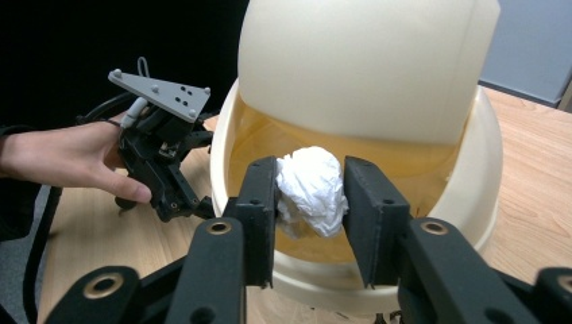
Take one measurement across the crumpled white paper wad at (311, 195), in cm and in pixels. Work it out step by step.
Real span ≈ 2.9 cm
Edge pixels: (310, 147), (313, 230)
Span in pixels = sqrt((313 - 310)^2 + (230 - 147)^2) = 83 px
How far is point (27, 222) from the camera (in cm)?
25.9
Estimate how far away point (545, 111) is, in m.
0.372
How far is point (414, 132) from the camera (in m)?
0.095
